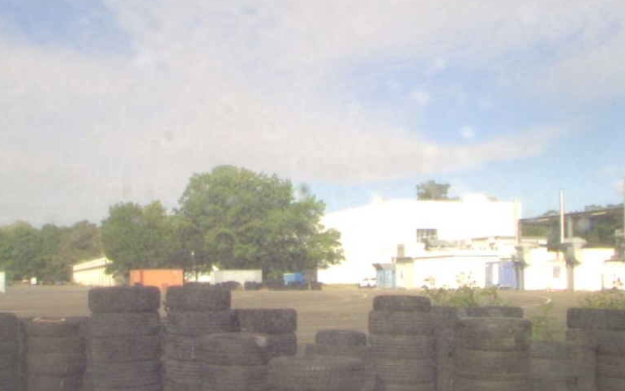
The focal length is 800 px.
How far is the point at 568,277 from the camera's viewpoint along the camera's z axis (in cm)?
7670

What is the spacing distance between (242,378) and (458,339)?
10.0 ft

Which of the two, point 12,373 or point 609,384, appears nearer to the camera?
point 12,373

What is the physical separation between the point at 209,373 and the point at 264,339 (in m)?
0.53

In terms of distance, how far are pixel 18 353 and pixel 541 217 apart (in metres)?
77.9

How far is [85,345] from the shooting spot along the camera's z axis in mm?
7065

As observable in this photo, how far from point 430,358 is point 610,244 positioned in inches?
2964

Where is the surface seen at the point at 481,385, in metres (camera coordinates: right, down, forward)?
(1.48, 1.63, 7.15)

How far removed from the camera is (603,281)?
242ft

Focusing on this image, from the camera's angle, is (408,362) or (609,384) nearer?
(408,362)

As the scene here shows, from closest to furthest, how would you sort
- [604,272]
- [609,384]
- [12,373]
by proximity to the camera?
1. [12,373]
2. [609,384]
3. [604,272]

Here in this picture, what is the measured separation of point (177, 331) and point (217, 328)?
14.3 inches

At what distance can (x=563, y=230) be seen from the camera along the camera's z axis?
7636 cm

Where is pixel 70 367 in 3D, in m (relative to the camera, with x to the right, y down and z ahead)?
(-2.18, 1.48, 6.88)

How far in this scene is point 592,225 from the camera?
80052 mm

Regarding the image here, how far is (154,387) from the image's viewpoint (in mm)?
7059

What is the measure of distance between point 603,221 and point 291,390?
77634 mm

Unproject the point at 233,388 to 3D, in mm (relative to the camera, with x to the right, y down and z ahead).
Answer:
(-603, 1380, 5825)

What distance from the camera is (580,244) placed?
245 ft

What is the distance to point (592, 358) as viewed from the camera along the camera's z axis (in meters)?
9.06

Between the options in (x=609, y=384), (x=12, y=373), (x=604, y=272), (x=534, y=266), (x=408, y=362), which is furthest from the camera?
(x=534, y=266)

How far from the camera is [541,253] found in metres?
80.7

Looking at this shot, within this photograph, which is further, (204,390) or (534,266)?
(534,266)
